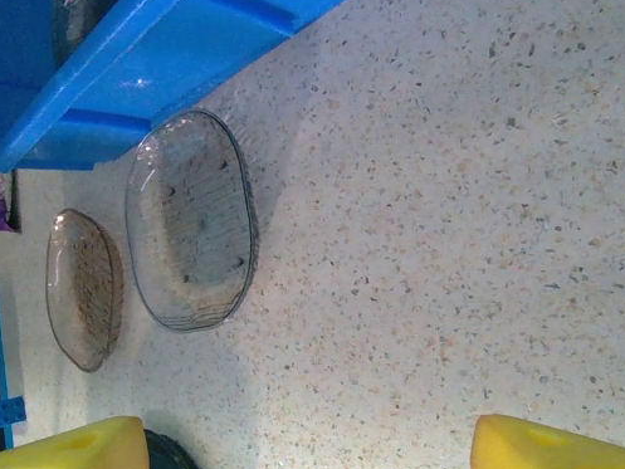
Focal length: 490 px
> What's the depth of point [267, 117] in this frame, in mm?
299 mm
> What's the depth of point [154, 181] in this frame, in mm?
382 mm
> What's the depth of point [315, 247] in this frame, in mm?
276 mm
> What's the depth of point [449, 257] in this frame, in mm?
223 mm
> What's the depth of point [199, 117] in this frame, in mm?
330 mm
> What's the depth of point [464, 43] in this frame, in mm?
217 mm
